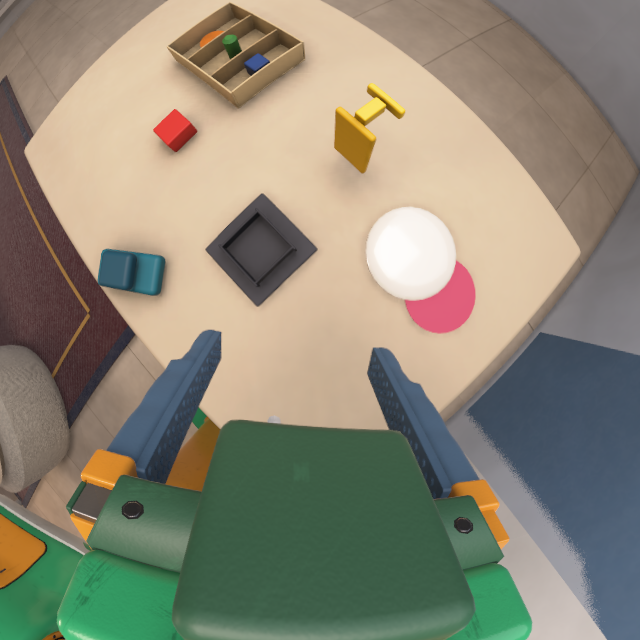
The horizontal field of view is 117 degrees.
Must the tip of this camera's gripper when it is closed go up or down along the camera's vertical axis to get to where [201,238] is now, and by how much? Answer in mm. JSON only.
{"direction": "up", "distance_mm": 126}

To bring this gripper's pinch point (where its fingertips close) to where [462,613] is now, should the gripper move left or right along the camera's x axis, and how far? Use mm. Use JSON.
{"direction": "right", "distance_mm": 27}

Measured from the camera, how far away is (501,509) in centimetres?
63.6

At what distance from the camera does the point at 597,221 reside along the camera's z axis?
1094mm

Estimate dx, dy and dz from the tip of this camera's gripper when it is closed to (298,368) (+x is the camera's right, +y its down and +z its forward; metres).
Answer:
(-0.015, 0.044, 0.231)

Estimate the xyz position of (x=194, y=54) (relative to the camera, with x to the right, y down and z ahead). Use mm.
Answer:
(-186, -393, 322)

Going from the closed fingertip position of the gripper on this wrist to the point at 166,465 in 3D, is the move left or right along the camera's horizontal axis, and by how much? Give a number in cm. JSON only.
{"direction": "left", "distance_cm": 3.5}

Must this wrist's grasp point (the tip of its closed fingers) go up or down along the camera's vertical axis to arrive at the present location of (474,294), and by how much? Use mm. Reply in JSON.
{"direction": "up", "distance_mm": 52}

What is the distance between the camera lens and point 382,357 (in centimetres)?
15.7

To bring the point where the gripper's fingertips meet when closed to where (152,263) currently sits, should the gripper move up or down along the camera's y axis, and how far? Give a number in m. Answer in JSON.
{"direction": "up", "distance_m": 0.092}

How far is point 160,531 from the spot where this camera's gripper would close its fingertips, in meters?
0.127

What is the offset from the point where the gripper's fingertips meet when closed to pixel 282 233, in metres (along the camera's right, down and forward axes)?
(-0.034, -0.125, 0.210)

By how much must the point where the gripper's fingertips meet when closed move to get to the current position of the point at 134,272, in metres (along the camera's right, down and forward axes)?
(-0.231, -0.080, 0.194)

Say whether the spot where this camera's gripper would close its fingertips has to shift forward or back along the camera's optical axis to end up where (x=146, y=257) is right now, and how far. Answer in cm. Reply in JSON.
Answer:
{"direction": "forward", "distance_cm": 19.9}

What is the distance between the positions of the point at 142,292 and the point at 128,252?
0.061 m

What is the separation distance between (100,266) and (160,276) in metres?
0.104

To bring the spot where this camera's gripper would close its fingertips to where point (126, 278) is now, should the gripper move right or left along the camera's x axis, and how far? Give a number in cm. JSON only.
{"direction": "left", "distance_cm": 23.6}

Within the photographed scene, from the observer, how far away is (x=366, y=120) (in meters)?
0.244

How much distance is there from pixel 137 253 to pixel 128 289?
0.051 metres

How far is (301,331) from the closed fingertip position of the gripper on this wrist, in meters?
0.227
